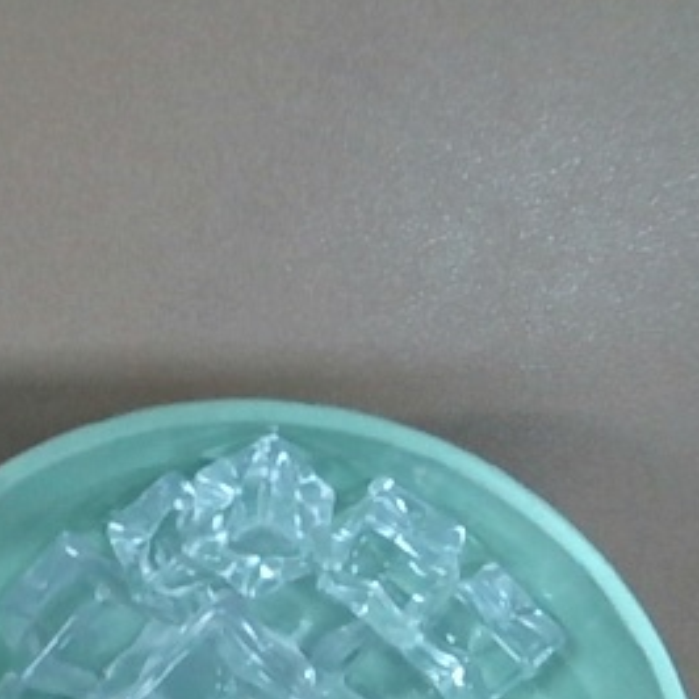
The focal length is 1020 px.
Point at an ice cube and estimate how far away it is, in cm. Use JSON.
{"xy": [390, 550], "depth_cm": 16.7}
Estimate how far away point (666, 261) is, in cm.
18.9
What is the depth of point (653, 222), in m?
0.188
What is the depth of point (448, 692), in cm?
17.2
